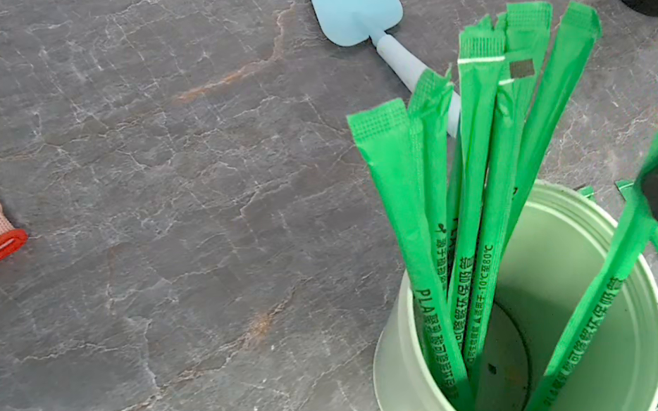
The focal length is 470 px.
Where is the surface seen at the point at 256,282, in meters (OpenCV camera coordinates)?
(-0.042, 0.048, 0.330)

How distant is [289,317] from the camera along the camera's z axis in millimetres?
320

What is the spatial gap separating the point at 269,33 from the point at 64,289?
221 mm

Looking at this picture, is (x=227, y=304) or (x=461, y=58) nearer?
(x=461, y=58)

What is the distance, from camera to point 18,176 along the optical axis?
1.191 feet

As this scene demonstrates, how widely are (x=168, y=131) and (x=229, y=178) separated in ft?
0.17

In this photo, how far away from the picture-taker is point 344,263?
33.5cm

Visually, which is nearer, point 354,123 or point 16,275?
point 354,123

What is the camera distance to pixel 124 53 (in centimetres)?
40.3

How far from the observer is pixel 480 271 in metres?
0.18

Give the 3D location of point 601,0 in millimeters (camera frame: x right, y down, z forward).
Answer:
(274, -197, 441)

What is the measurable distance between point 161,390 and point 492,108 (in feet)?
0.83

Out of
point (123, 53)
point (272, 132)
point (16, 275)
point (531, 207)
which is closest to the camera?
point (531, 207)

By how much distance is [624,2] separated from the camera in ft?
1.45

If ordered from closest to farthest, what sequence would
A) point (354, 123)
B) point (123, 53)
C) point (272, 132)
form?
point (354, 123), point (272, 132), point (123, 53)

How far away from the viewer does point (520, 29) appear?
0.443 feet

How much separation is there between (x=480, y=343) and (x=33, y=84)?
1.124 feet

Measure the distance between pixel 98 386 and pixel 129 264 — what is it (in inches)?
2.69

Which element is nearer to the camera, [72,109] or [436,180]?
[436,180]

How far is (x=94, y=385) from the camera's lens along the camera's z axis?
308 millimetres

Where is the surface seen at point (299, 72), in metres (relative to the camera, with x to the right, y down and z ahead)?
(-0.017, -0.096, 0.398)

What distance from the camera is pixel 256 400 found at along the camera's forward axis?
0.30 meters

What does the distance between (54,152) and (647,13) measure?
518 millimetres
